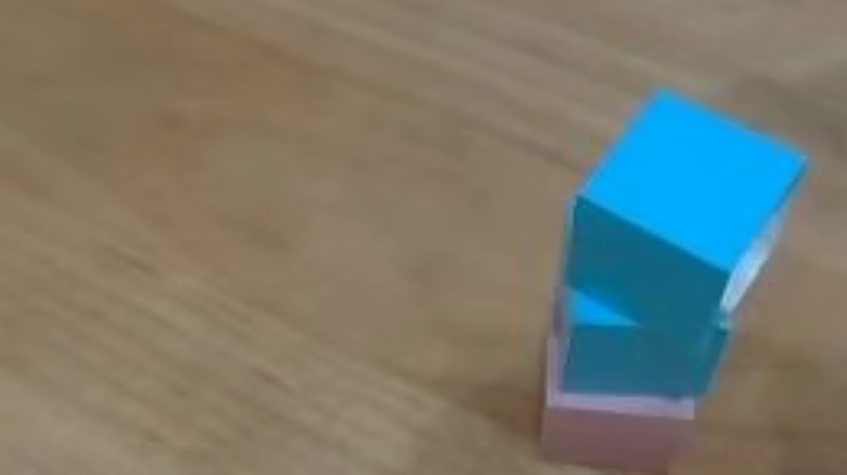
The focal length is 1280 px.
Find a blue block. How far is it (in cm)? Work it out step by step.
Position in the image: (675, 222)
Edges: (626, 312), (727, 119)
Apparent size = √((727 - 626)² + (312 - 119)²) = 218 px
True size ≈ 4.0 cm
Depth = focal length × true size / apparent size = 1280 × 4.0 / 218 = 23.5 cm
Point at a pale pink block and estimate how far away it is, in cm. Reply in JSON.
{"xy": [588, 427], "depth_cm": 27.7}
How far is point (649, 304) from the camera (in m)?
0.240
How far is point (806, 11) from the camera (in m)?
0.358
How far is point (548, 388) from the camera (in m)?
0.273
